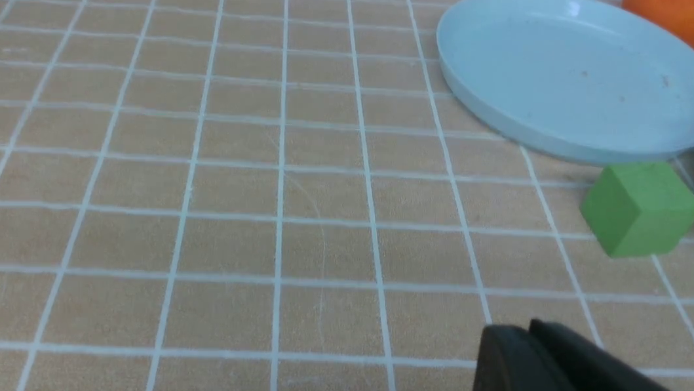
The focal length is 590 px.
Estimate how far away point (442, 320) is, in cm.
25.1
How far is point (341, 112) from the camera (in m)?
0.346
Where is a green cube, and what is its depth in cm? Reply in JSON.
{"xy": [638, 207], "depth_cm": 26.7}
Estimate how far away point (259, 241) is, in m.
0.269
